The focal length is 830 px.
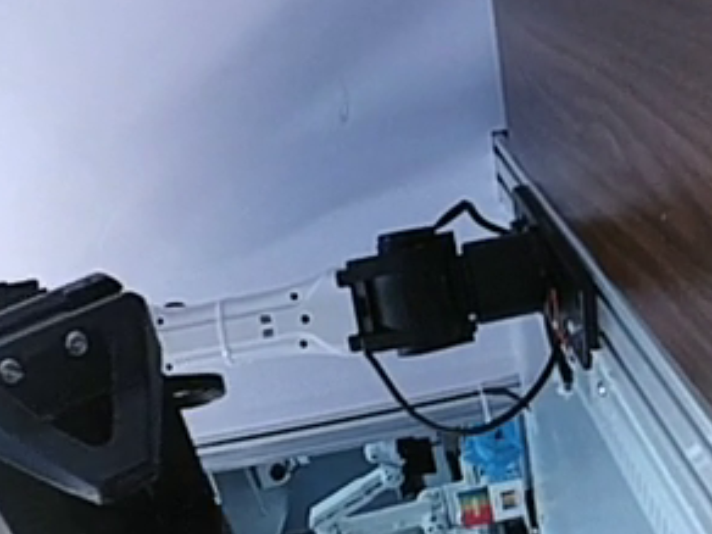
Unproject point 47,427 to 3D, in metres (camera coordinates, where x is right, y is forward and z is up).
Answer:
(-0.078, 0.195, -0.039)

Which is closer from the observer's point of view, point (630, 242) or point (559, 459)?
point (630, 242)

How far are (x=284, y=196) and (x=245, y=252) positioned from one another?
0.227 feet

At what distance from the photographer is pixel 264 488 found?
1171 mm

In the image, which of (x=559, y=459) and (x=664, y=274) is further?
(x=559, y=459)

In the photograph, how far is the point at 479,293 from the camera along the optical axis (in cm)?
59.4

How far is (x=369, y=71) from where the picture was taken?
744 millimetres

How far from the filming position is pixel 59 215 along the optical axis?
790mm

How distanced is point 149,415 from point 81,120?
24.46 inches

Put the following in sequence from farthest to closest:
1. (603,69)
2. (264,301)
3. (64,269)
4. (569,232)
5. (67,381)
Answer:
(64,269), (264,301), (569,232), (603,69), (67,381)

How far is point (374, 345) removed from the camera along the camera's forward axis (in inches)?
22.64

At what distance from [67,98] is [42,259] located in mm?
166

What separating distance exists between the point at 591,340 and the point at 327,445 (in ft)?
1.499

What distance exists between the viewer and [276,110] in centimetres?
75.7

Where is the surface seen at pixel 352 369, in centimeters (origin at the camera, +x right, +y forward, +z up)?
(-0.5, 87.9, -10.8)

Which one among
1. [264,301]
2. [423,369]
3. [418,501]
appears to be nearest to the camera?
[264,301]

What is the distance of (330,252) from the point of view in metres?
0.810

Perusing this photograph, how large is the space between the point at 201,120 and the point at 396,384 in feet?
1.140

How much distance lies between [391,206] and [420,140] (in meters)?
0.070

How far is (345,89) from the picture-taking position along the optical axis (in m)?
0.750

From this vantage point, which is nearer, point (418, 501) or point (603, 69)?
point (603, 69)

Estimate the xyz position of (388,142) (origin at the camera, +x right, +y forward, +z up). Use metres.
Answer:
(0.030, 0.771, 0.116)

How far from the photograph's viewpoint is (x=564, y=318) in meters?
0.570
